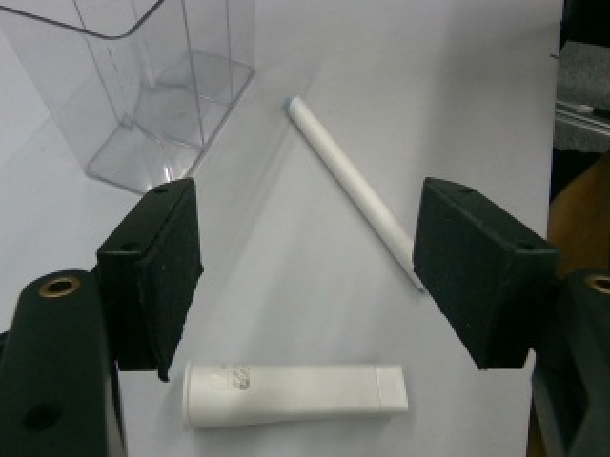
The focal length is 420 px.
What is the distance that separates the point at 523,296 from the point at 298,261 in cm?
14.3

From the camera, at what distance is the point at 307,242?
0.223 meters

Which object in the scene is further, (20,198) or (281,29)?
(281,29)

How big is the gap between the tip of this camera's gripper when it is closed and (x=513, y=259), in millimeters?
49

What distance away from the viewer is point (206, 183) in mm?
237

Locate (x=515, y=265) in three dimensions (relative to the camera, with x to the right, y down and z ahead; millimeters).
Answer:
(38, 7, 78)

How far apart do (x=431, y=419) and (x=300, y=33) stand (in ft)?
0.907

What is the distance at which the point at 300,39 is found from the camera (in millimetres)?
314

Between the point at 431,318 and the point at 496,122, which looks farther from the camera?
the point at 496,122

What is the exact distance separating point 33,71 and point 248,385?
0.160 m

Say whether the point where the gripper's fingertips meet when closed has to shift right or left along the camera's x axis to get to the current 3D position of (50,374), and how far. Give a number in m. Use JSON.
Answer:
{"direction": "left", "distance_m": 0.038}

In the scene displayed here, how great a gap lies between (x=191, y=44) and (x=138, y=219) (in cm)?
13.3

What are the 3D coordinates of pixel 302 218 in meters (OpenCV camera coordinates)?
(-0.002, -0.006, 0.230)

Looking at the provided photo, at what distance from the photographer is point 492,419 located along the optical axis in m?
0.185

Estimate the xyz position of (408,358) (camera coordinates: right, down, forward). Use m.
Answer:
(0.048, 0.061, 0.196)

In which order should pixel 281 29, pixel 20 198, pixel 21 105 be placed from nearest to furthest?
pixel 20 198 < pixel 21 105 < pixel 281 29

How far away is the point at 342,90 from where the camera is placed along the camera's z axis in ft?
0.945

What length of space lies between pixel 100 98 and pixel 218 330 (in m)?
0.116

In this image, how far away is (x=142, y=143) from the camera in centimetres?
19.1

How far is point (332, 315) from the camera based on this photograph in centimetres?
20.3

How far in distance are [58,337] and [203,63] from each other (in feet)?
0.582

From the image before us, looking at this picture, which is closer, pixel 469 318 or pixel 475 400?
pixel 469 318

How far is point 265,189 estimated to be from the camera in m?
0.239

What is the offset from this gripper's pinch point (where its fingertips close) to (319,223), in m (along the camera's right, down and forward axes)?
(0.004, -0.005, 0.118)

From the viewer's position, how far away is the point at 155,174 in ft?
0.690

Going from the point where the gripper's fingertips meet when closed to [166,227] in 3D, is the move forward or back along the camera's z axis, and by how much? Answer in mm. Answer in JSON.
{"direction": "back", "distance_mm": 29}

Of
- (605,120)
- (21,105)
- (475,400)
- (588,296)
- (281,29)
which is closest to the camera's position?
(588,296)
